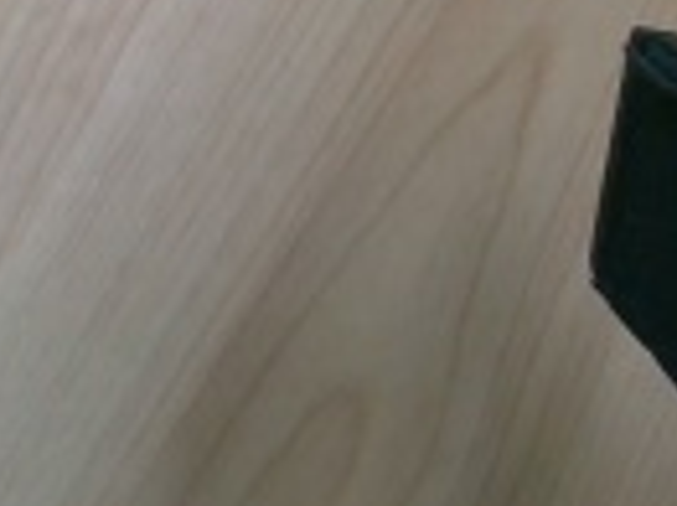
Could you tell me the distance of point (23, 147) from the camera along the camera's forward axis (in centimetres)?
15.0

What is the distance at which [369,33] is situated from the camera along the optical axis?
0.15 meters

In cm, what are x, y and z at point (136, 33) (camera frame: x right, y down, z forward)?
(-2.8, -3.0, 15.2)

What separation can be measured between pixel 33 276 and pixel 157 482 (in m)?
0.03

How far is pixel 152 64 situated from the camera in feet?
0.49

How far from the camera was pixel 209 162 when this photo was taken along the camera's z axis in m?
0.15

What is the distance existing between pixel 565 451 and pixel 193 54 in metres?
0.07

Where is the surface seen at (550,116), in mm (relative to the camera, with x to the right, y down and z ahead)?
(25, -17, 143)

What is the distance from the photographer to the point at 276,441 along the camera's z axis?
5.42 inches

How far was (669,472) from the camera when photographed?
13.3cm

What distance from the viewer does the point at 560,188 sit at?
141 mm

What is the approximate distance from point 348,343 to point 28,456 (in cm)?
4.2

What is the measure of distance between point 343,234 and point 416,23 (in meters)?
0.03

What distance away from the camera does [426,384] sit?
0.452 feet

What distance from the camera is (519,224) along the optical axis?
0.462 ft

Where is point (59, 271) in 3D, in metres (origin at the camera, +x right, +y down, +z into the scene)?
(-0.037, 0.003, 0.145)
